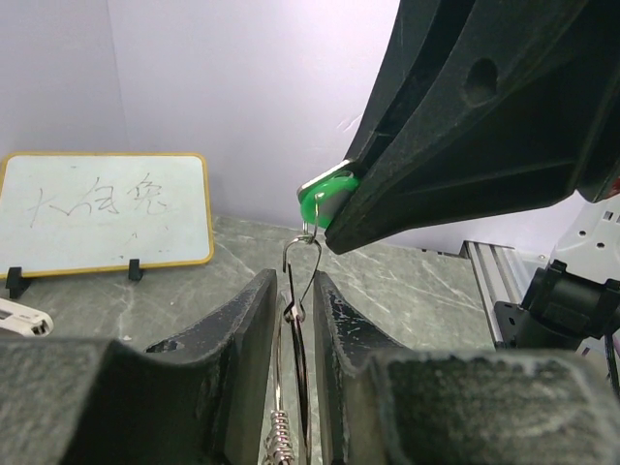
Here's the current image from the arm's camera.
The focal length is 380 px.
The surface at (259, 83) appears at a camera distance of 680 mm.
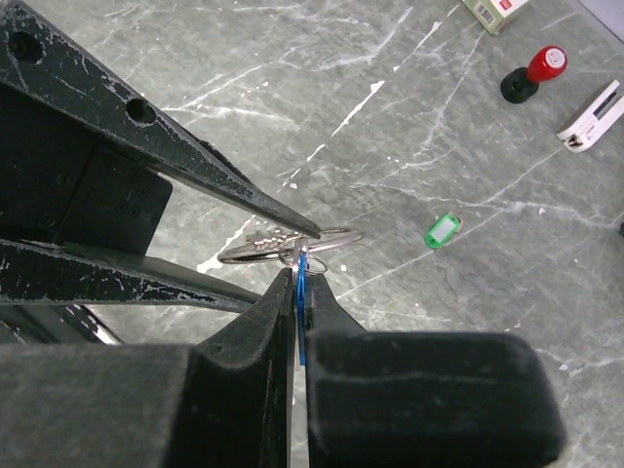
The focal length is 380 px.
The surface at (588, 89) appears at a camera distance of 510 mm.
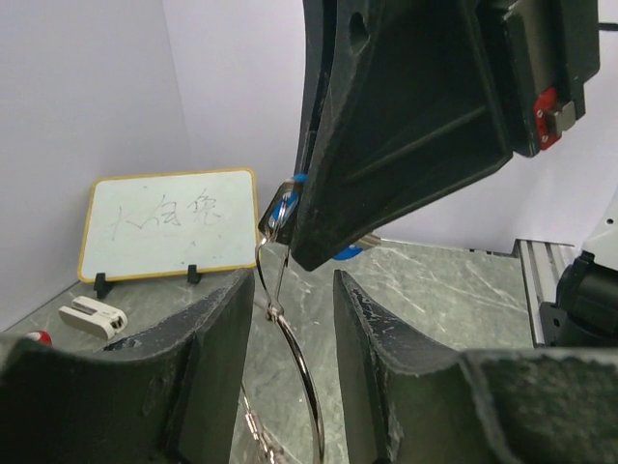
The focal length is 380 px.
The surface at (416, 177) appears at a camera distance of 132 mm.
